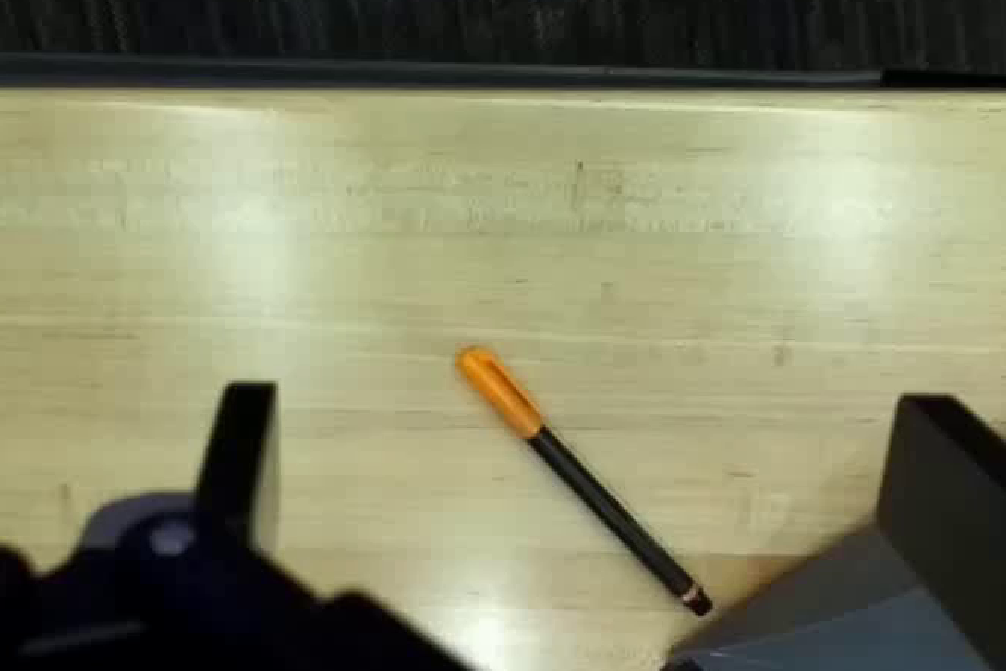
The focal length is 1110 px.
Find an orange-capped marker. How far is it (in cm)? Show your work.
Position in the image: (580, 480)
Opposite edges: (463, 349), (700, 615)
Apparent span = sqrt((700 - 463)^2 + (615 - 349)^2) = 356 px
Actual span ≈ 14.6 cm
Distance from the camera = focal length * actual span / apparent span = 1110 * 14.6 / 356 = 45.5 cm
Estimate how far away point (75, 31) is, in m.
1.251
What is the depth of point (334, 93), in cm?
41.4
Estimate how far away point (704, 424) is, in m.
0.438
